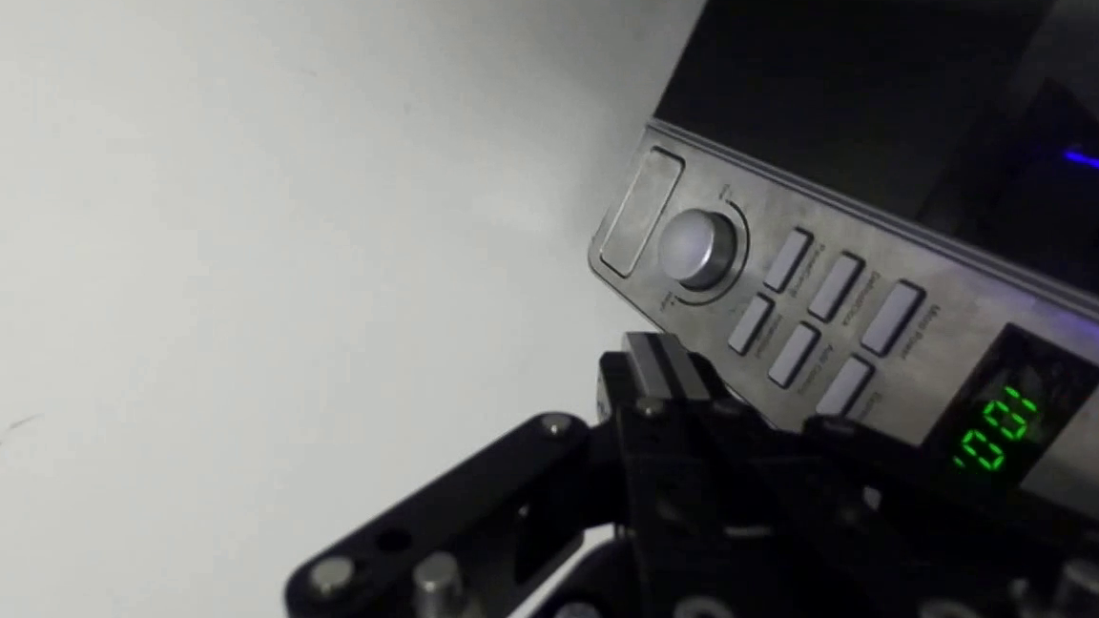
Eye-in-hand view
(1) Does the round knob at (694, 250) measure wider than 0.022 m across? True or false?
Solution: True
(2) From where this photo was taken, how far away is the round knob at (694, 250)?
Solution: 25.9 cm
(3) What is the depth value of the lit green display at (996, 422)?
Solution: 17.4 cm
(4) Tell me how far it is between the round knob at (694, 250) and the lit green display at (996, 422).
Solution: 11.5 cm
